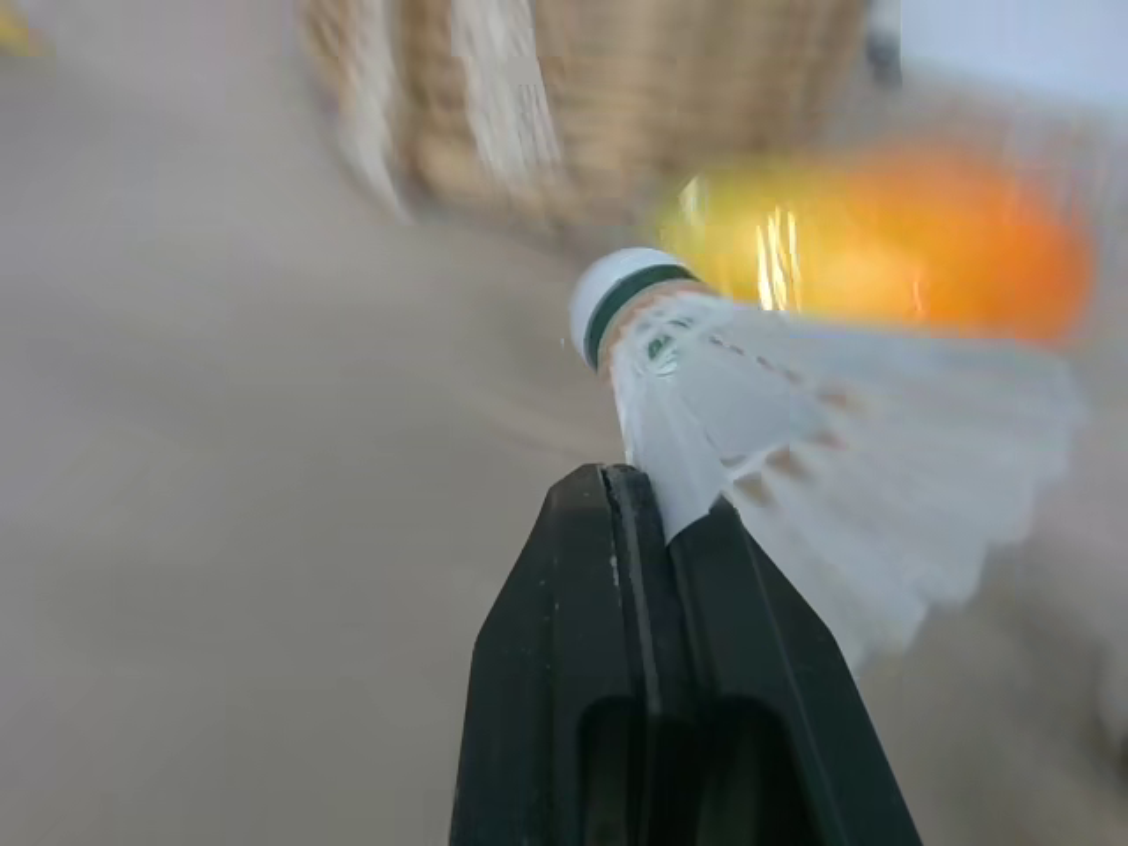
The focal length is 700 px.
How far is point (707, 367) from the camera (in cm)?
10.3
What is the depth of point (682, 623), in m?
0.06
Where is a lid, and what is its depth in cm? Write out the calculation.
Pixel: (621, 274)
Opposite edges: (571, 338), (665, 252)
Apparent size = √((665 − 571)² + (338 − 252)²) = 127 px
Real size ≈ 2.3 cm
Distance = focal length × real size ÷ apparent size = 700 × 2.3 ÷ 127 = 12.7 cm
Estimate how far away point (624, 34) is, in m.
0.18
